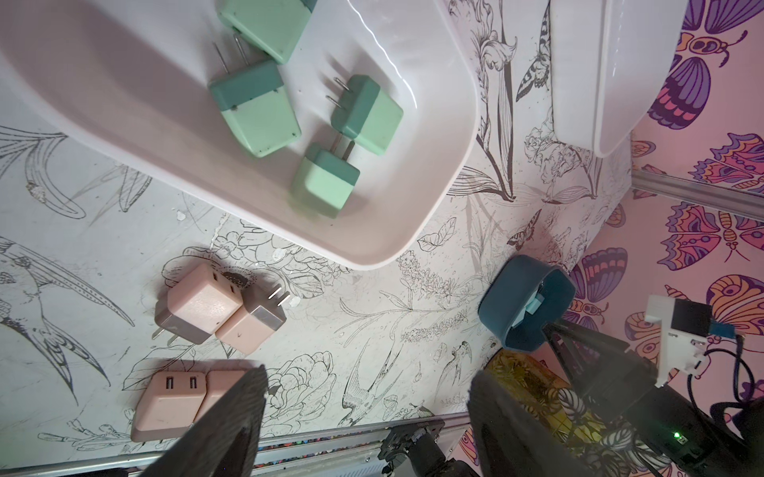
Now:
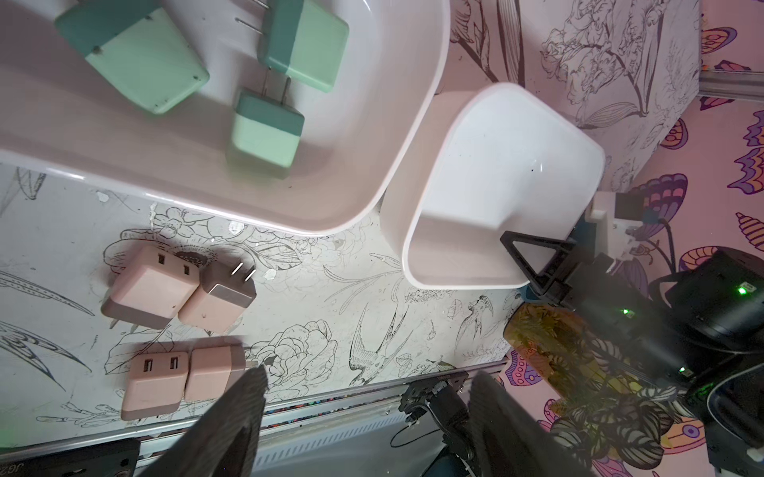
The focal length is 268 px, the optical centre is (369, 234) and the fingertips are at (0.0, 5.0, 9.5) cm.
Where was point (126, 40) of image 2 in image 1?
[255, 103]
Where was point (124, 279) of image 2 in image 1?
[183, 292]
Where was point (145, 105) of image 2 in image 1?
[252, 150]
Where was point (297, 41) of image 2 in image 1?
[368, 118]
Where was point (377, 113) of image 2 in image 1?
[411, 176]
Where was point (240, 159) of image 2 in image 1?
[304, 197]
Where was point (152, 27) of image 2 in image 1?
[275, 96]
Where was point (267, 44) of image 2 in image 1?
[347, 116]
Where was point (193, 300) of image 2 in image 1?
[233, 318]
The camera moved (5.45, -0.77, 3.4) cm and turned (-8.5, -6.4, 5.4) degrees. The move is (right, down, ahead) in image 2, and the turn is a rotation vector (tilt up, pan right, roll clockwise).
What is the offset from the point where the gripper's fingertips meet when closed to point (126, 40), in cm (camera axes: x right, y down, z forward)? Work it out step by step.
Match in image 1: (255, 103)
Lens distortion: small
Corrected for the turn = (255, 103) rotated by (8.5, 6.4, -5.4) degrees = (267, 68)
Shift in x = 267 - 126 = 141 px
Pixels from centre = 267 - 369 = -102 px
Depth = (focal length × move right - pixels from centre × move ahead) / shift = (268 × 5.45 - (-102) × 3.4) / 141 = (1460.6 - (-346.8)) / 141 = 1807.4 / 141 = 12.8 cm
Right of the camera ≈ -11.6 cm
Down from the camera ≈ -8.7 cm
From the fingertips = (right, down, depth) - fingertips = (-11.6, -8.7, 12.8) - (0.0, 5.0, 9.5) = (-11.6, -13.7, 3.3) cm
Would closing now pinch that exact spot? no
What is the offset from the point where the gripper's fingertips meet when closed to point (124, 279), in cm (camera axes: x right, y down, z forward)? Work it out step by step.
Match in image 1: (183, 292)
Lens distortion: small
Corrected for the turn = (183, 292) rotated by (8.5, 6.4, -5.4) degrees = (232, 263)
Shift in x = 232 - 124 = 108 px
Pixels from centre = 232 - 369 = -137 px
Depth = (focal length × move right - pixels from centre × move ahead) / shift = (268 × 5.45 - (-137) × 3.4) / 108 = (1460.6 - (-465.8)) / 108 = 1926.4 / 108 = 17.8 cm
Right of the camera = (x - centre x) × depth / focal length = (124 - 369) × 17.8 / 268 = -16.3 cm
Down from the camera = (y - centre y) × depth / focal length = (279 - 234) × 17.8 / 268 = 3.0 cm
From the fingertips = (right, down, depth) - fingertips = (-16.3, 3.0, 17.8) - (0.0, 5.0, 9.5) = (-16.3, -2.0, 8.3) cm
Would closing now pinch that exact spot? no
